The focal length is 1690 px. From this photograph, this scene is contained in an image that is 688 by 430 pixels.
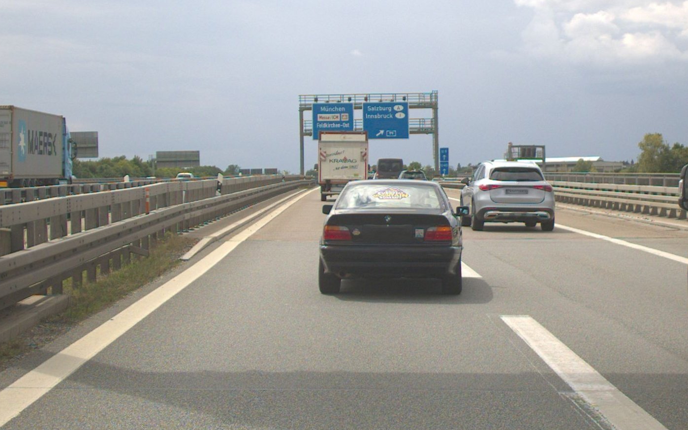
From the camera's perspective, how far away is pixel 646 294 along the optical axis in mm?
20046

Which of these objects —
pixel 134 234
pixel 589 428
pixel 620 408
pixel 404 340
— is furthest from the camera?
pixel 134 234

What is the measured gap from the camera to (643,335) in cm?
1537

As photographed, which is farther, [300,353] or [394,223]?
[394,223]

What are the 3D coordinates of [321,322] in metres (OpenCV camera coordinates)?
(-0.22, 1.04, 16.36)

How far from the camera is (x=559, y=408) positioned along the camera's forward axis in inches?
423

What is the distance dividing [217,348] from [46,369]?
1.90 meters

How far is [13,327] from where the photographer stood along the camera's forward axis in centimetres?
1493

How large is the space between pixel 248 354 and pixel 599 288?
8246mm

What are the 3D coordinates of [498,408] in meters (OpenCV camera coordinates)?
(0.99, 1.22, 10.78)

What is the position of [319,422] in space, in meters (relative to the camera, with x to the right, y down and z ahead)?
(-0.15, 1.22, 10.04)

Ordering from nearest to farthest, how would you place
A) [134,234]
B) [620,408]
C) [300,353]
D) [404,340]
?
[620,408]
[300,353]
[404,340]
[134,234]

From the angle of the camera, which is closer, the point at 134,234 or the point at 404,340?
the point at 404,340

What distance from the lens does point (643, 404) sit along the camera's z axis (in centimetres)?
1092

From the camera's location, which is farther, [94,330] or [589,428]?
[94,330]

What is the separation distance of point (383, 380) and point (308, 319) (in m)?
4.61

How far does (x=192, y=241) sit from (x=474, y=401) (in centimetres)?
1996

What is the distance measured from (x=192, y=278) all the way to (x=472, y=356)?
932 centimetres

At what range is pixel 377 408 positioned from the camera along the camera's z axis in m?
10.7

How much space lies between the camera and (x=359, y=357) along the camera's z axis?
13363 millimetres

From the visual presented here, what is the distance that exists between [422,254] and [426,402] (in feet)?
23.6

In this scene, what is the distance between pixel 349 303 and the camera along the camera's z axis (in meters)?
18.8

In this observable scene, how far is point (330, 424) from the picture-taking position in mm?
10043
